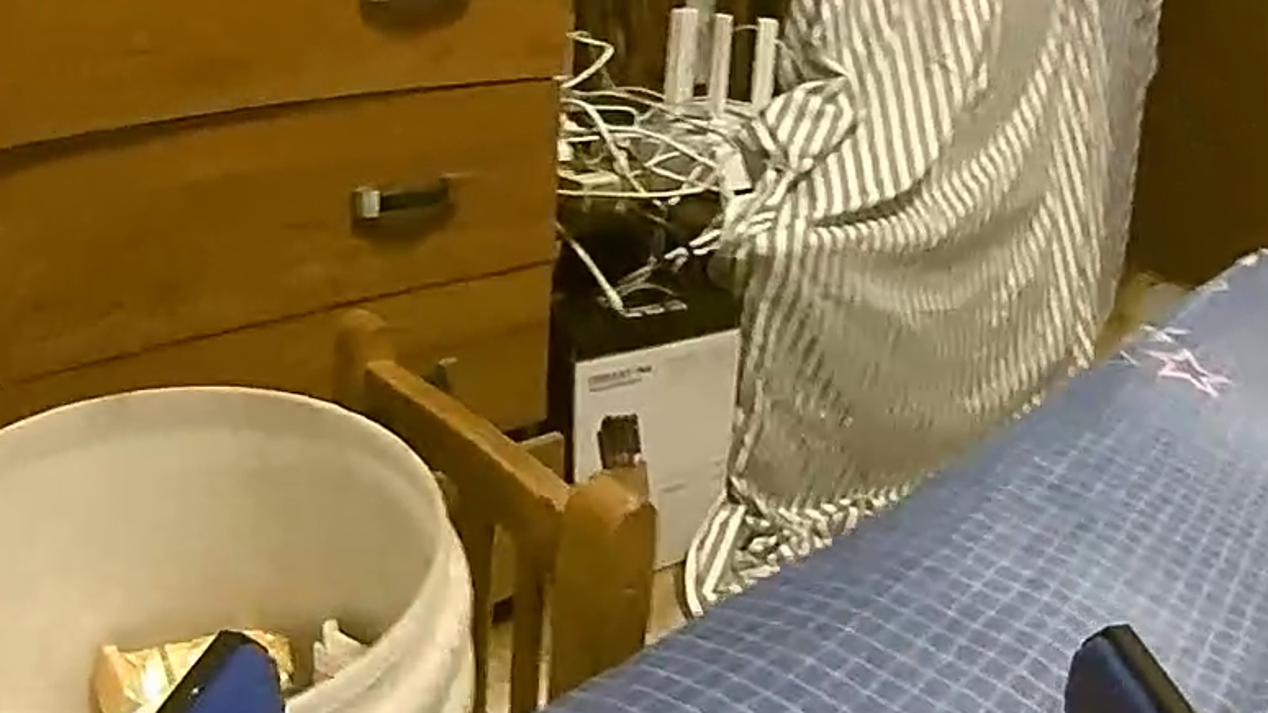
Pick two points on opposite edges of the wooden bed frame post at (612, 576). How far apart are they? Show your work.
Physical size: about 4.3 cm
Edges: (552, 573), (655, 579)
Size in pixels = sqrt((655 - 552)^2 + (579 - 573)^2) = 103 px
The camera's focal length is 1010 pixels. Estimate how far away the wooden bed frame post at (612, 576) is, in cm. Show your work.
Distance from the camera = focal length * physical size / size in pixels = 1010 * 4.3 / 103 = 42.2 cm
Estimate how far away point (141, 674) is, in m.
0.44
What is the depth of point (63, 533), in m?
0.42
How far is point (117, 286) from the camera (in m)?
0.70
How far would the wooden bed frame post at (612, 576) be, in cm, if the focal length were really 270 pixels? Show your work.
Distance from the camera = focal length * physical size / size in pixels = 270 * 4.3 / 103 = 11.3 cm
